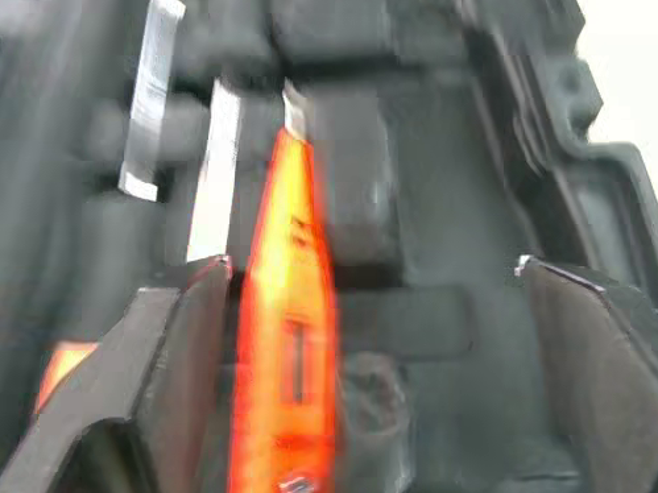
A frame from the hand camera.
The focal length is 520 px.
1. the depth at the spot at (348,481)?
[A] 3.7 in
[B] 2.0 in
[A]
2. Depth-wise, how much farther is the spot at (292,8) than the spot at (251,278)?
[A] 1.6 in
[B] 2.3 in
[A]
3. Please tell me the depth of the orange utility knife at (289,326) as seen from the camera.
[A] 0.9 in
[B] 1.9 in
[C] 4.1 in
[C]
